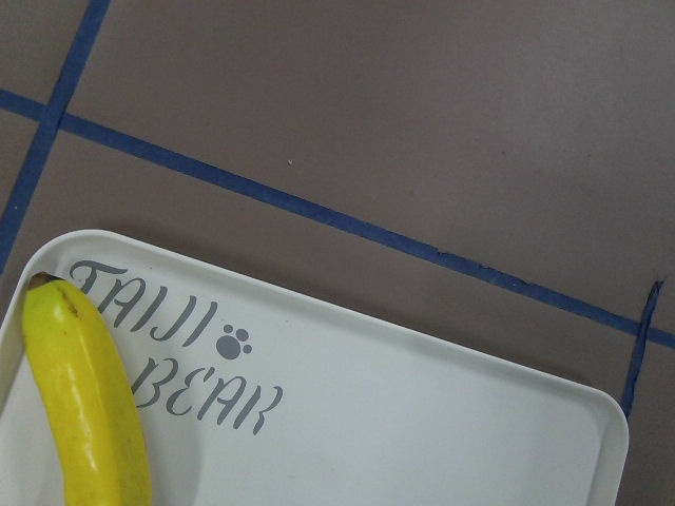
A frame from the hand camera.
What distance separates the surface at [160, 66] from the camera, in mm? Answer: Approximately 276 mm.
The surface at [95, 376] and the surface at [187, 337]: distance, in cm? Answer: Approximately 5 cm.
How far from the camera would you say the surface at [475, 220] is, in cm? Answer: Approximately 32 cm.
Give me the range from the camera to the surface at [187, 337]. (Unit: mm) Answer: Approximately 272 mm.
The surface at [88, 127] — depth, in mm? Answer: Approximately 266 mm.
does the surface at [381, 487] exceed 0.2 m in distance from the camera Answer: Yep.
